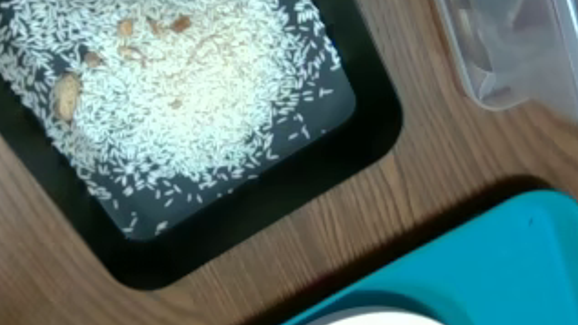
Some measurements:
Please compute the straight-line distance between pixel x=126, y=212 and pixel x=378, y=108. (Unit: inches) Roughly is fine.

6 inches

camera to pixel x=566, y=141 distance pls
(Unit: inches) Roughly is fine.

17 inches

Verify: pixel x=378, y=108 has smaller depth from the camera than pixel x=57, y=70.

no

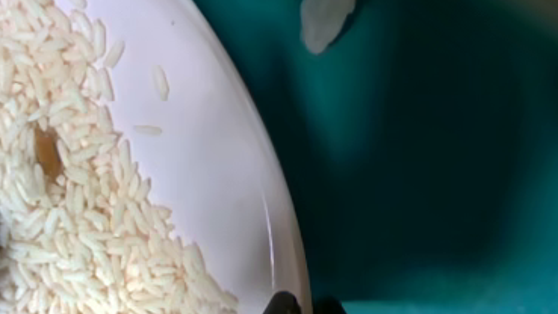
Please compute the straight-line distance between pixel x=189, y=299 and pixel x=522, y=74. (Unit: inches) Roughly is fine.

3 inches

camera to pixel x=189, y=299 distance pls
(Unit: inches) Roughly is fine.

4 inches

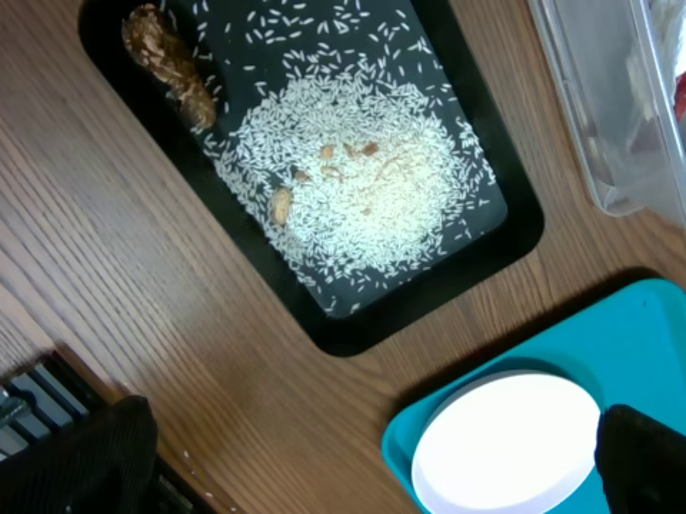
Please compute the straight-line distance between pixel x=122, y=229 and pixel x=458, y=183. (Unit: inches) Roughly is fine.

9 inches

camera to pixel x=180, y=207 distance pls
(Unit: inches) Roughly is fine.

13 inches

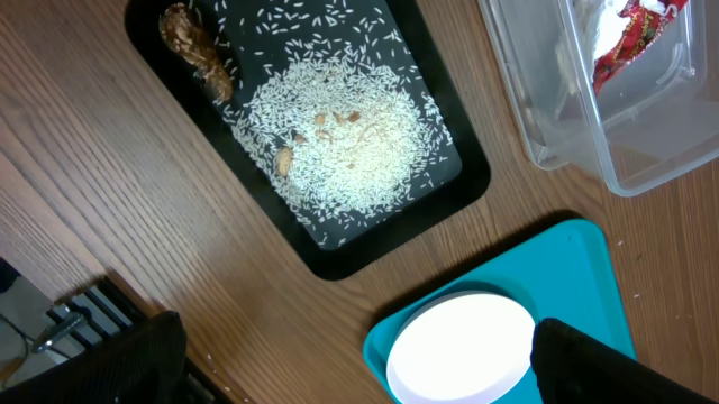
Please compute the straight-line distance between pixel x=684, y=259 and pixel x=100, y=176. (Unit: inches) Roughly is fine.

26 inches

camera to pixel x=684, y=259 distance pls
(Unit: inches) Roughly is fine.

18 inches

